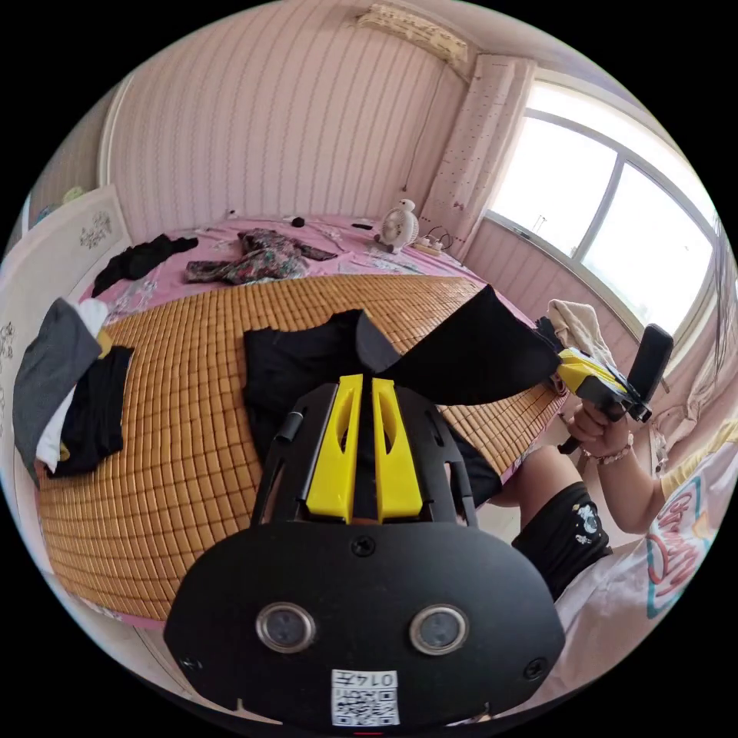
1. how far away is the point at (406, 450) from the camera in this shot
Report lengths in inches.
3.1 in from the camera.
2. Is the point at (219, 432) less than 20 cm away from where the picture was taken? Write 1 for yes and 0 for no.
0
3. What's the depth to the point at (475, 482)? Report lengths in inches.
Estimated at 15.8 in.
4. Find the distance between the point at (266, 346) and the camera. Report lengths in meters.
0.481 m, roughly.
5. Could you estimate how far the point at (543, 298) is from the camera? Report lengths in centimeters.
135.8 cm from the camera.
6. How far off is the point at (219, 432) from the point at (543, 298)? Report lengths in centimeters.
About 209.9 cm, straight-line.
